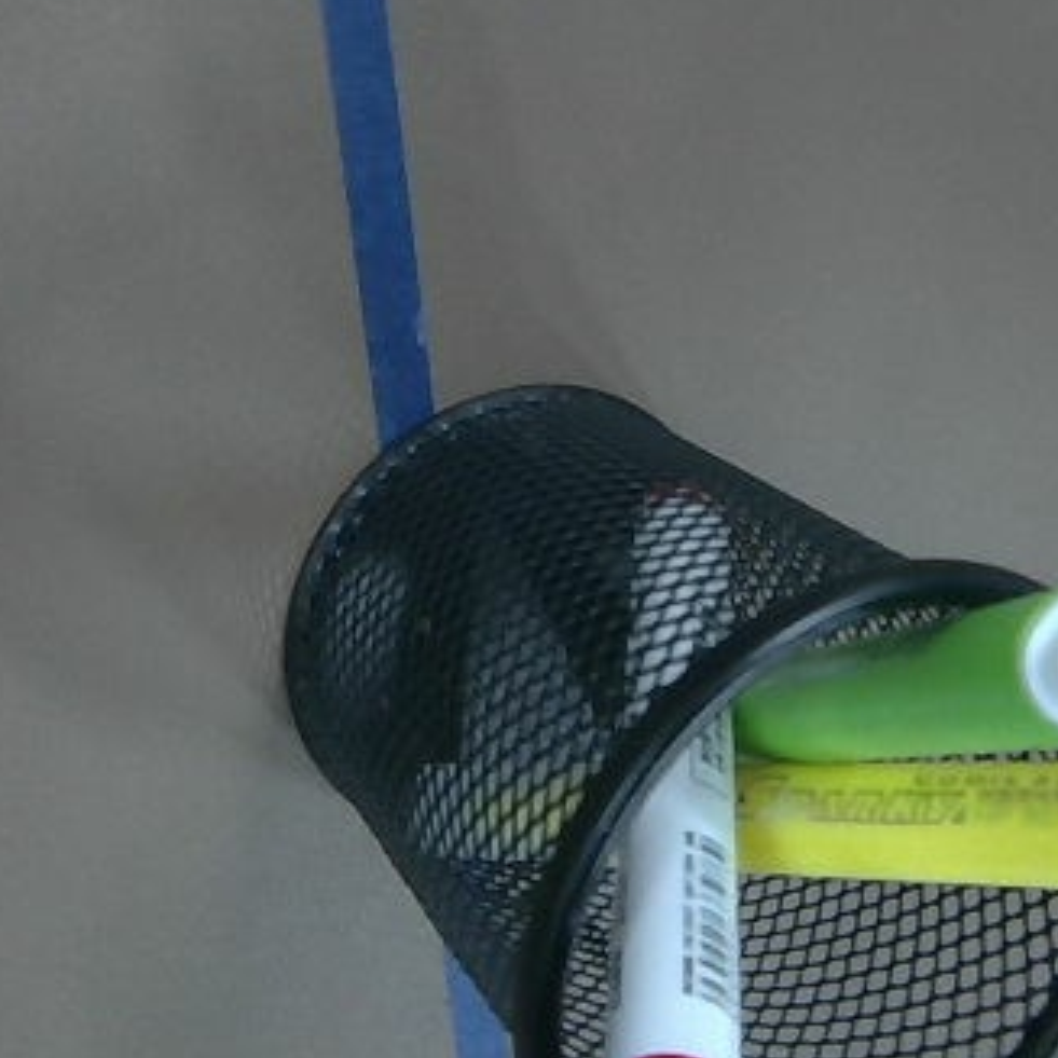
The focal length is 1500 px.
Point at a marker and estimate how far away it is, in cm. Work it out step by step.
Position in the image: (1040, 671)
Opposite edges: (945, 622), (955, 751)
Size in pixels = sqrt((955 - 945)^2 + (751 - 622)^2) = 129 px
Actual size: about 1.4 cm
Depth = focal length * actual size / size in pixels = 1500 * 1.4 / 129 = 16.3 cm
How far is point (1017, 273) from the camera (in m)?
0.29
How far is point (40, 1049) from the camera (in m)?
0.24
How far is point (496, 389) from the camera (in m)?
0.24
